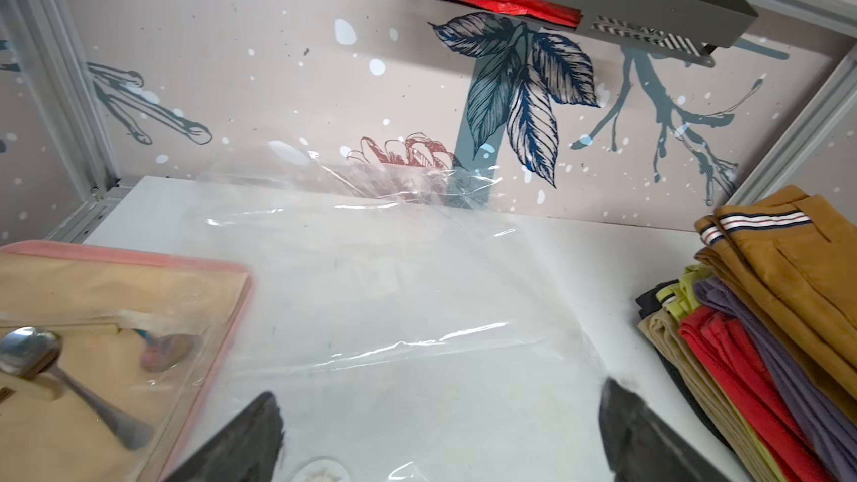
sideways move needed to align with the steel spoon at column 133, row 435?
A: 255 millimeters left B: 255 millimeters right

A: 255 millimeters left

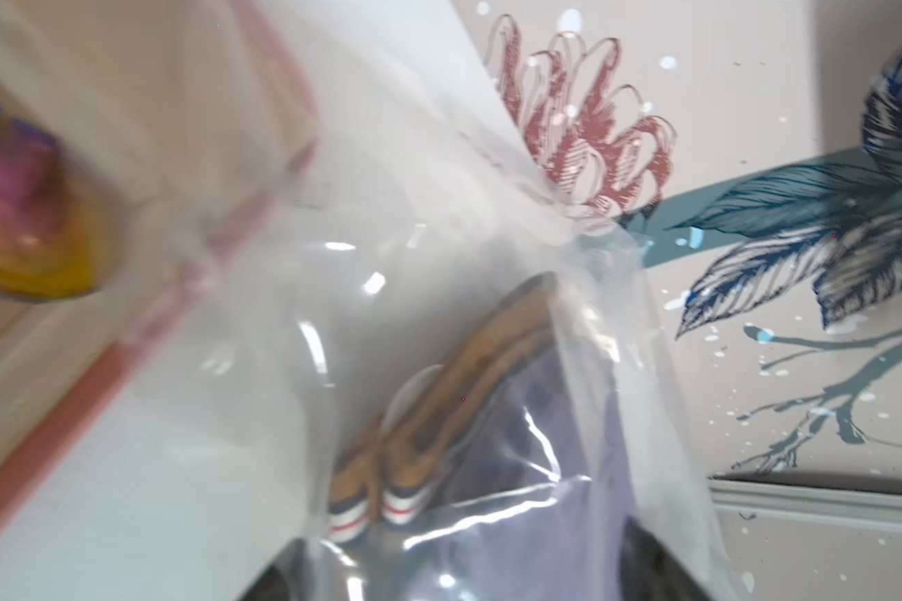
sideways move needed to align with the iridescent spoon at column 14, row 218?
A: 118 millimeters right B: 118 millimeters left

B: 118 millimeters left

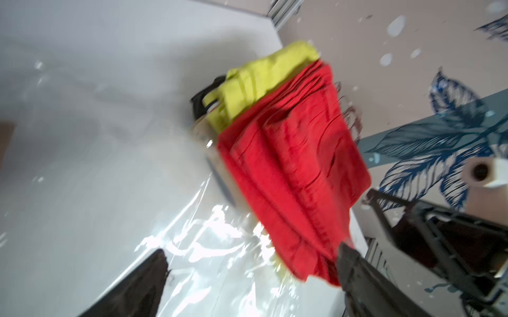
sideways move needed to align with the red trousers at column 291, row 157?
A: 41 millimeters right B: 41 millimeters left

A: 41 millimeters right

